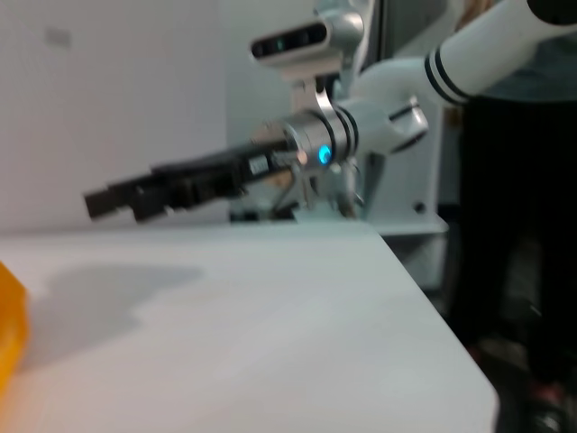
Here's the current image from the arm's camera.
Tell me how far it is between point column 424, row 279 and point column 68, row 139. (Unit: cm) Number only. 144
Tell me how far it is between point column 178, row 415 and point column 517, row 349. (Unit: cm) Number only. 166
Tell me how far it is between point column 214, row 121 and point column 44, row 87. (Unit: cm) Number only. 22
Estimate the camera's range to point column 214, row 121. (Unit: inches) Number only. 30
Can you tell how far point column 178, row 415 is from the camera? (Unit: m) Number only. 0.40
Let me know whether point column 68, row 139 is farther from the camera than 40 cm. yes
